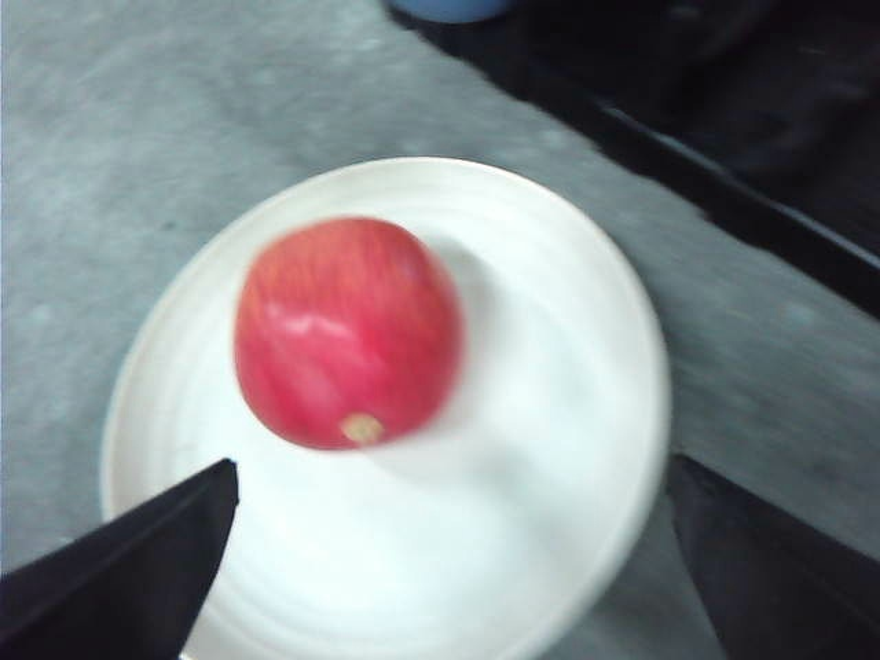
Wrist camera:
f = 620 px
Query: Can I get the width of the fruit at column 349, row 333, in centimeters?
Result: 7 cm.
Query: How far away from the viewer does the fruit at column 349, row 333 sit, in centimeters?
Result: 18 cm.
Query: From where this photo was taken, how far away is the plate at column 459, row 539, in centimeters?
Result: 21 cm.
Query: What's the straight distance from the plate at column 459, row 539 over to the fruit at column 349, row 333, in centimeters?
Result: 8 cm.
